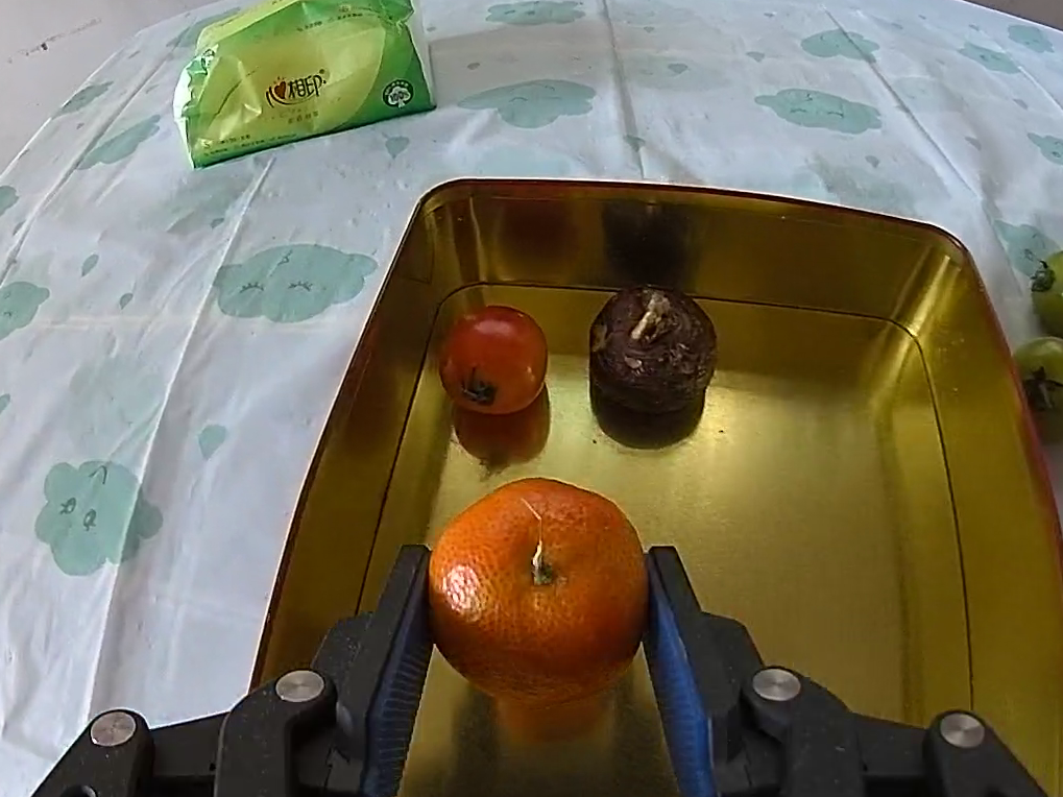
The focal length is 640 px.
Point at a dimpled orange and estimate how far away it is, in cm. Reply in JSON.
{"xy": [539, 590], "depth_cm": 9.3}
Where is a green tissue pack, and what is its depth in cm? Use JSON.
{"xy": [305, 74], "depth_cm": 27.5}
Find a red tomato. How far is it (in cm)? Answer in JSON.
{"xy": [492, 358], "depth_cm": 18.1}
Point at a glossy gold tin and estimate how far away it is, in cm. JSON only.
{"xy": [1001, 361], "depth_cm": 14.5}
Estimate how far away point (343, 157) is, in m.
0.29
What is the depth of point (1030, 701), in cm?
10.8
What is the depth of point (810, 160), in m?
0.27
